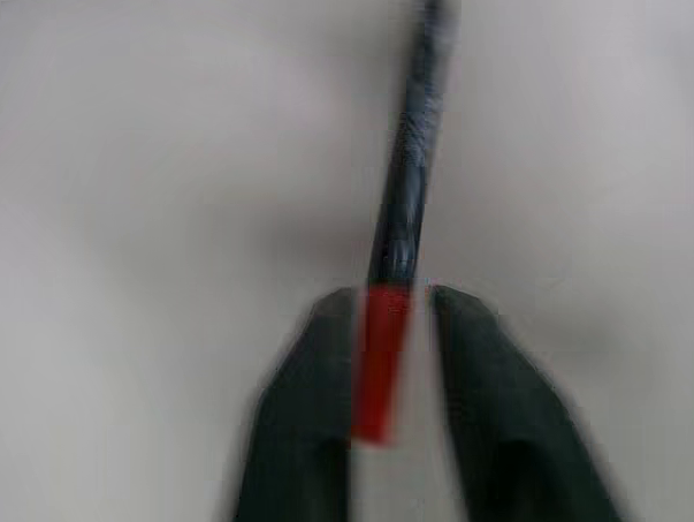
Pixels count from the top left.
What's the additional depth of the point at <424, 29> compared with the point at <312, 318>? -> My estimate is 3.2 centimetres.
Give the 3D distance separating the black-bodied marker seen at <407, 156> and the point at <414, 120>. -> They're about 0.9 centimetres apart.
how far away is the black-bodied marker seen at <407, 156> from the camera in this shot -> About 10.8 centimetres.
